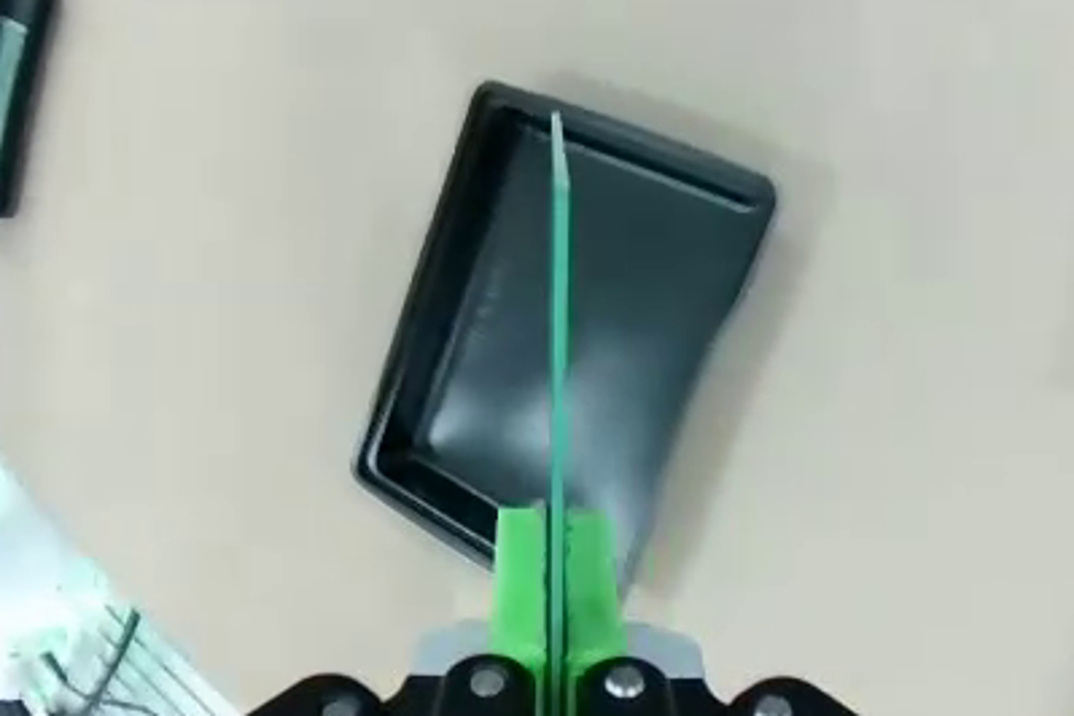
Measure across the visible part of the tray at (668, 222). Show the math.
True span ~ 18.8 cm
Edges: (478, 559), (633, 128)
Apparent span = sqrt((633 - 478)**2 + (559 - 128)**2) = 458 px
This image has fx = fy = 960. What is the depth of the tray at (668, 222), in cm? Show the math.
Distance from the camera = focal length * true span / apparent span = 960 * 18.8 / 458 = 39.4 cm
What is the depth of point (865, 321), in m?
0.346
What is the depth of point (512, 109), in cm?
39.1
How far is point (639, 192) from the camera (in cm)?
39.1
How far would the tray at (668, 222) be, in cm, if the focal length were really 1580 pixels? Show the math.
Distance from the camera = focal length * true span / apparent span = 1580 * 18.8 / 458 = 64.9 cm
